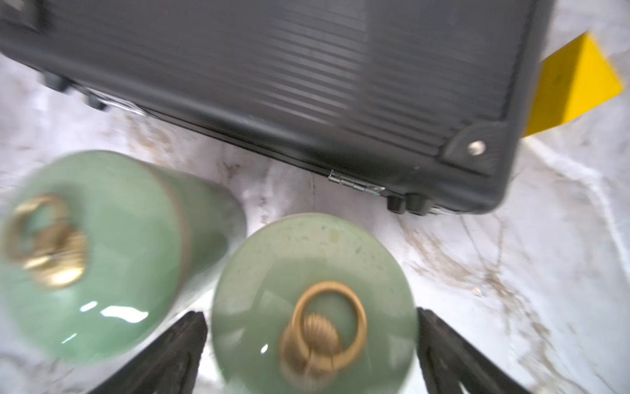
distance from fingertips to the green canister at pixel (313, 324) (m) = 0.027
